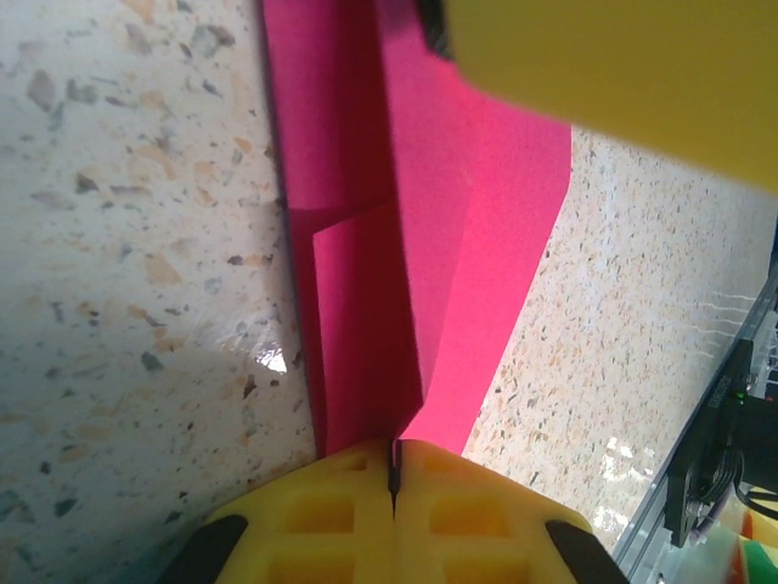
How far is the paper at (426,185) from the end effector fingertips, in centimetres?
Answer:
5.4 centimetres, roughly.
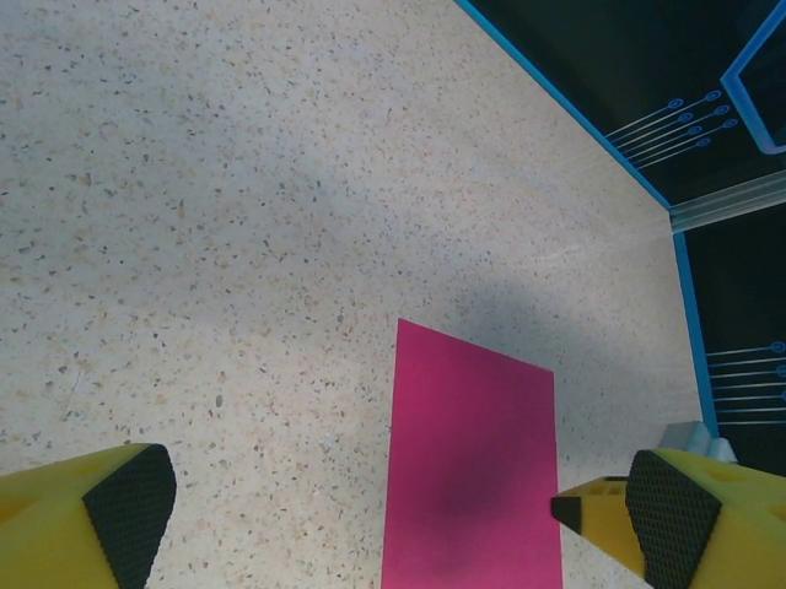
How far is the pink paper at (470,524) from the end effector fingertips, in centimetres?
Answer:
25.9 centimetres, roughly.
